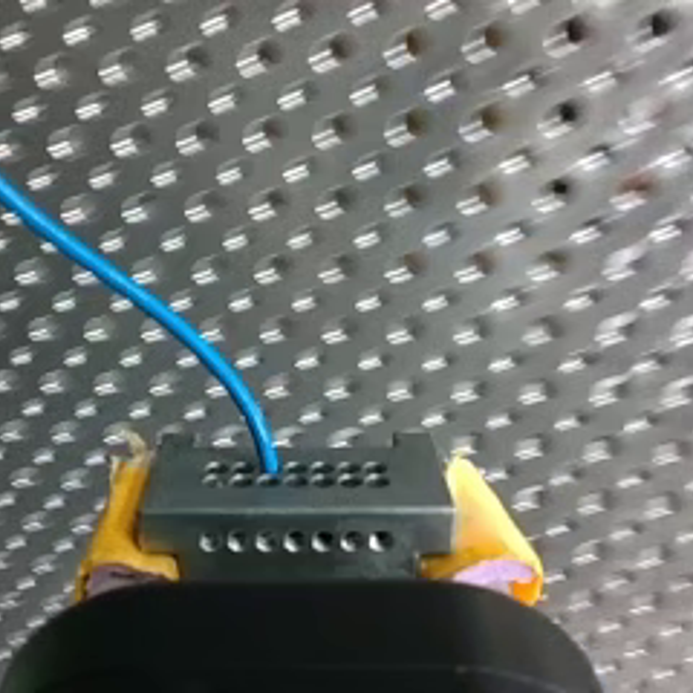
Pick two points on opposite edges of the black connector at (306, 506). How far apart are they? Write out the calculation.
True size ≈ 4.0 cm
Endpoints: (140, 506), (451, 506)
Apparent size = 451 - 140 = 311 px
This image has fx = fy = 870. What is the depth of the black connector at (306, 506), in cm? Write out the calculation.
Depth = focal length * true size / apparent size = 870 * 4.0 / 311 = 11.2 cm
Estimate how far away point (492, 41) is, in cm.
22.3
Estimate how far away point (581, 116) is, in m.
0.23
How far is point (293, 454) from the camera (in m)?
0.12
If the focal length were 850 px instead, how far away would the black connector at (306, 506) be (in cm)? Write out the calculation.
Depth = focal length * true size / apparent size = 850 * 4.0 / 311 = 10.9 cm
